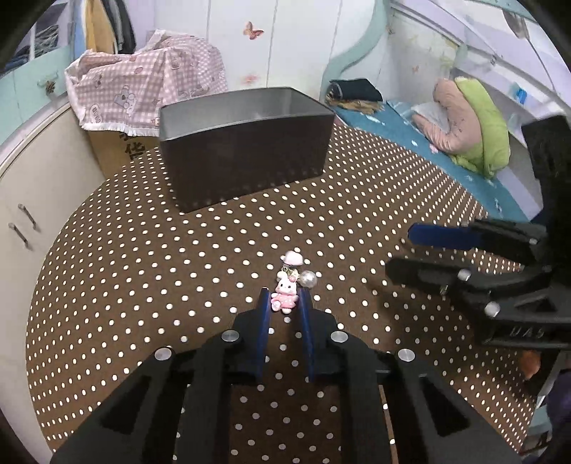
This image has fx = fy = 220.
Give a pixel on the brown polka-dot tablecloth, and its distance along the optical axis in cm. If something is missing from the image, reply "n/a". (143, 271), 13.4 cm
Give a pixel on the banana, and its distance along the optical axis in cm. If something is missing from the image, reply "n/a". n/a
Depth of the pearl bead from the viewer? If something is missing from the image, reply "n/a". about 13.1 cm
